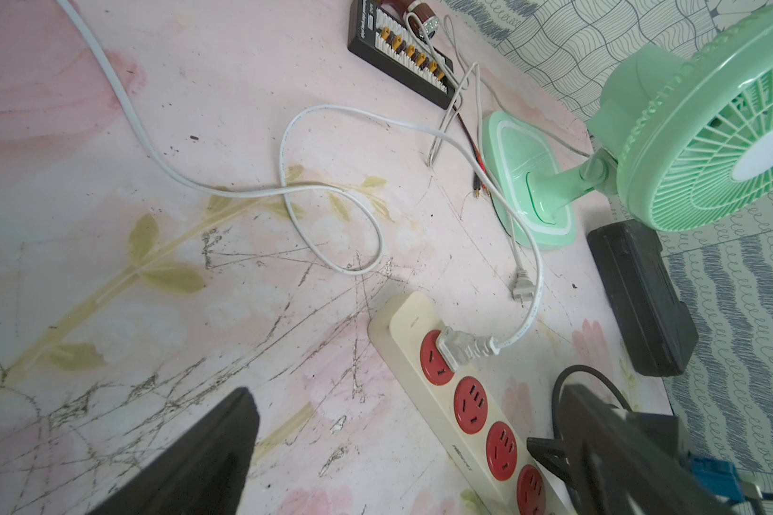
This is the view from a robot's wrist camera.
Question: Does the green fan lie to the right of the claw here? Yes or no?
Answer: Yes.

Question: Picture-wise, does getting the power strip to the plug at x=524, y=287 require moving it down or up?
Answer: up

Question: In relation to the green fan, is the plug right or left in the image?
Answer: left

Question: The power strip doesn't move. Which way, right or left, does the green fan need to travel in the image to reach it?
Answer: left

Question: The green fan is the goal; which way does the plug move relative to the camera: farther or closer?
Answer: closer

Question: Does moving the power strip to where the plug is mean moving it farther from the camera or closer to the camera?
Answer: farther

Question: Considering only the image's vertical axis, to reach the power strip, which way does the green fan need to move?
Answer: down

